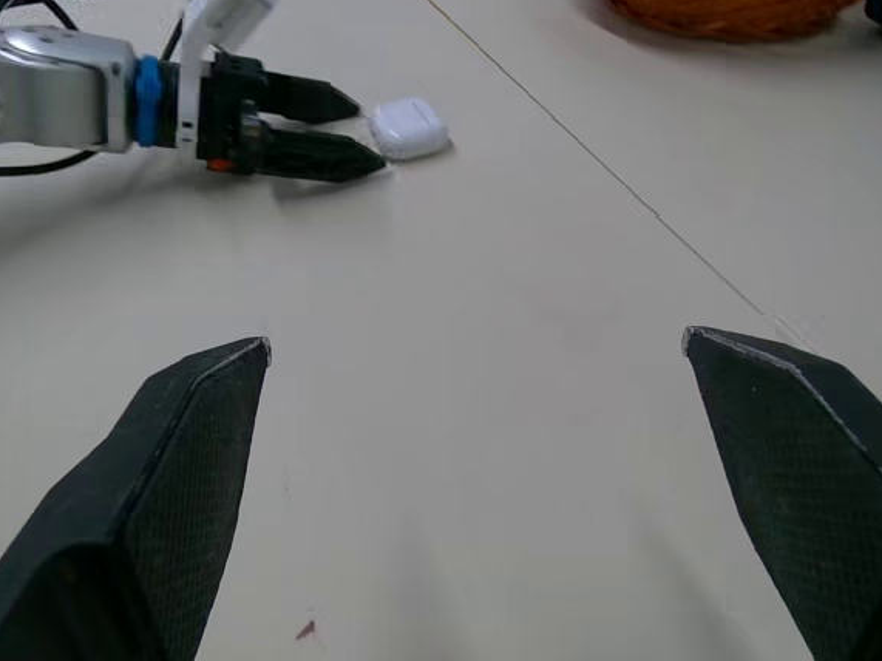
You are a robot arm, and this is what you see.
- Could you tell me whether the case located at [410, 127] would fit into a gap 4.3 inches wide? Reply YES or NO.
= YES.
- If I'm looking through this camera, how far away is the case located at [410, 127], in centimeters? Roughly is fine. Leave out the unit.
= 39
